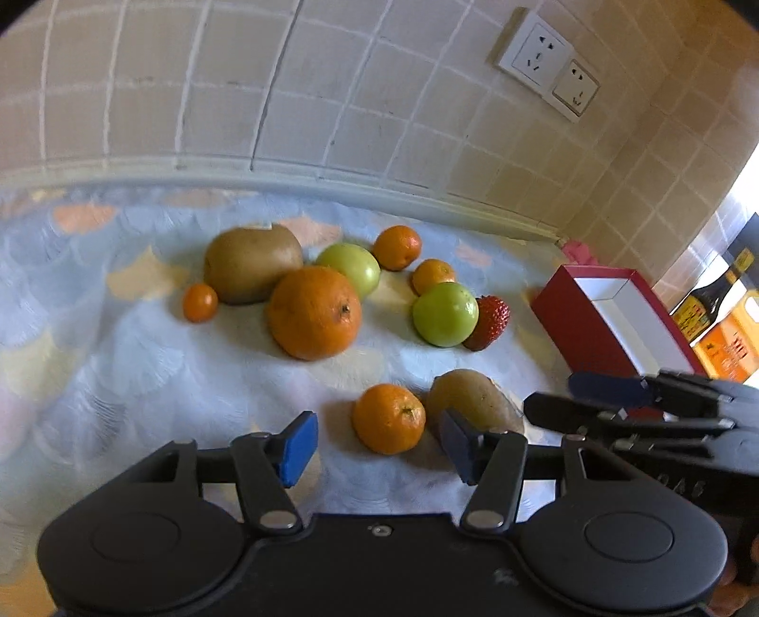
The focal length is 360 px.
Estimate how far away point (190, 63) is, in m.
0.194
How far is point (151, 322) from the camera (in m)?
0.171
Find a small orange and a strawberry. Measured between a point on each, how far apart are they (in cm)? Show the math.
Small orange: pixel (389, 418), depth ≈ 17.3 cm
Strawberry: pixel (488, 323), depth ≈ 27.2 cm
Difference in the image plane ≈ 9.4 cm
Depth difference = 27.2 - 17.3 = 9.9 cm
Total distance = sqrt(difference in the image plane^2 + depth difference^2) = sqrt(9.4^2 + 9.9^2) = 13.7 cm
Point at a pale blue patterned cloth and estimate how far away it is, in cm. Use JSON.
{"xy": [142, 370], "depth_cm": 15.2}
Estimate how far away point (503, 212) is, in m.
0.468
